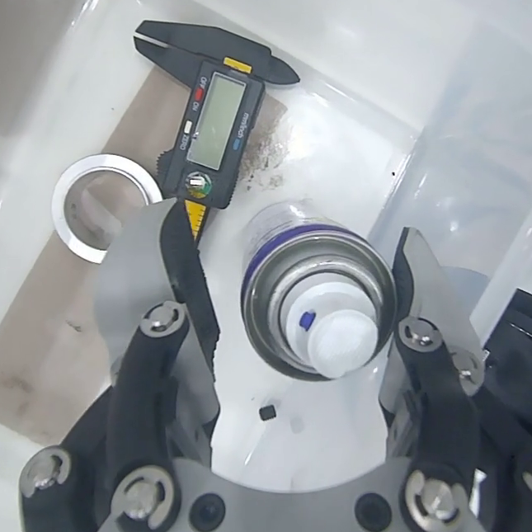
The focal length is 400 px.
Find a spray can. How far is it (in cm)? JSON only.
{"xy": [317, 298], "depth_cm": 9.6}
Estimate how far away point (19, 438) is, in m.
0.202
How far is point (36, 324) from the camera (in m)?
0.194
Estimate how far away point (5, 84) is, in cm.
15.5
